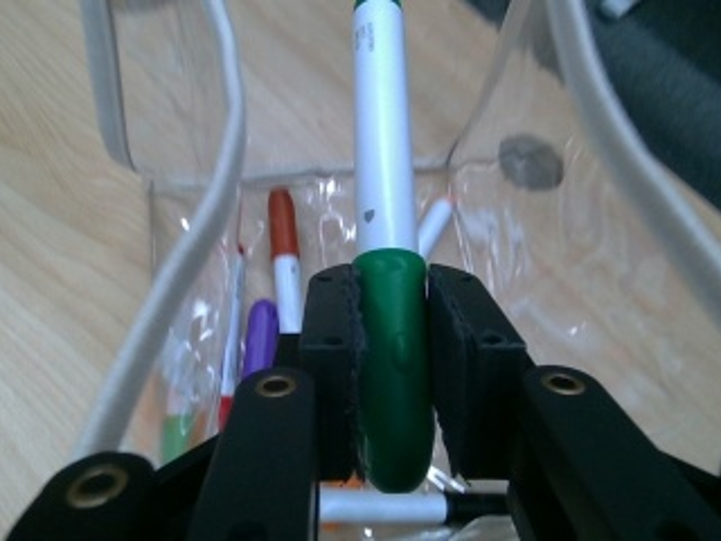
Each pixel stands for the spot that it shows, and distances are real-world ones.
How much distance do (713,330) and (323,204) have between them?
279 millimetres

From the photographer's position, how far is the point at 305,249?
30.5cm

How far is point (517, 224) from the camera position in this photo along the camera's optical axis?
1.118 feet

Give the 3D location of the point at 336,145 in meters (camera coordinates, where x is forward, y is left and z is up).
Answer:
(0.338, 0.016, 0.086)

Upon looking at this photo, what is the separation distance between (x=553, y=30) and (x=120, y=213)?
0.256m

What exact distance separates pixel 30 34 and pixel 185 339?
24.5 cm

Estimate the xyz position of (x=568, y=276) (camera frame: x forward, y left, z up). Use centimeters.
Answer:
(33.3, -14.0, -0.4)

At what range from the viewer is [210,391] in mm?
263

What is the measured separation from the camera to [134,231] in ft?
0.951

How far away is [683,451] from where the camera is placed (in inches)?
11.87

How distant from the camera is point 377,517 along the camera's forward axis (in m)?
0.246

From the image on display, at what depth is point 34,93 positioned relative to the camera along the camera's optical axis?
311 mm

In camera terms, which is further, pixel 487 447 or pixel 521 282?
pixel 521 282

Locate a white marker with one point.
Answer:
[381,145]

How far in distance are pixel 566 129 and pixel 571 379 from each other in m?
0.357

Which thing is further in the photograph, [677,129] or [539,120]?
[677,129]

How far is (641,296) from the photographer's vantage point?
33.7 cm
